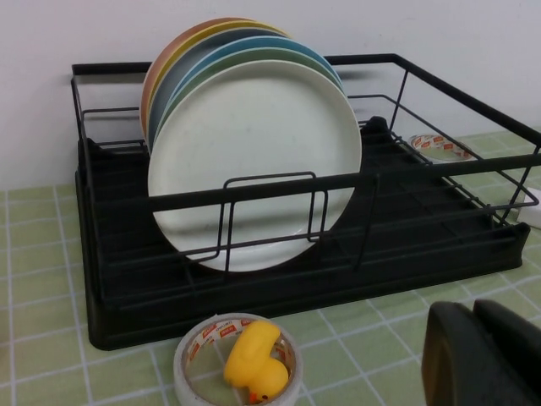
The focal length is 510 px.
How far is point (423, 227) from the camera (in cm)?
56.0
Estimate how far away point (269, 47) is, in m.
0.439
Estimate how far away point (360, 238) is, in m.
0.524
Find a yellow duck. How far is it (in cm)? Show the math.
Pixel: (250, 365)
Edges: (236, 341), (285, 384)
Span in the image = √((285 - 236)² + (384 - 341)²) = 65 px
Actual span ≈ 4.7 cm
Distance = focal length × actual span / span in the image = 510 × 4.7 / 65 = 36.9 cm
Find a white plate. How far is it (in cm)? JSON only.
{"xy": [264, 117], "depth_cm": 45.6}
